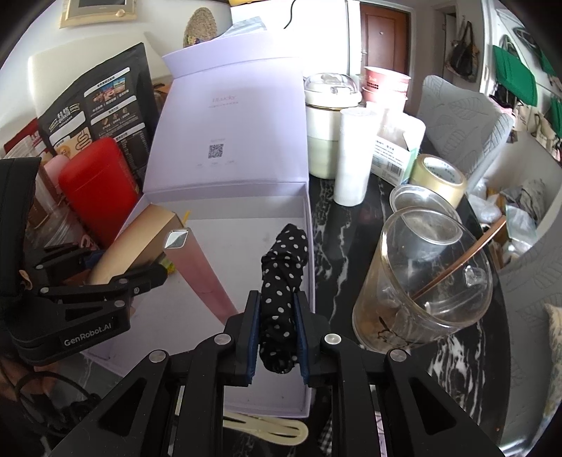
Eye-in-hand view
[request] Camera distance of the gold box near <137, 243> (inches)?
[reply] 5.9 in
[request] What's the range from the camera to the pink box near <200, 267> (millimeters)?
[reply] 102 mm
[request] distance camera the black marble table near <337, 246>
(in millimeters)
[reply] 247 mm
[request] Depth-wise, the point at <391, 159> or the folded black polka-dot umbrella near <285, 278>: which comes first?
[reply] the folded black polka-dot umbrella near <285, 278>
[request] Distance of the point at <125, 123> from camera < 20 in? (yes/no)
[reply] yes
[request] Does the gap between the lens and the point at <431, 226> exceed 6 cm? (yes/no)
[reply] yes
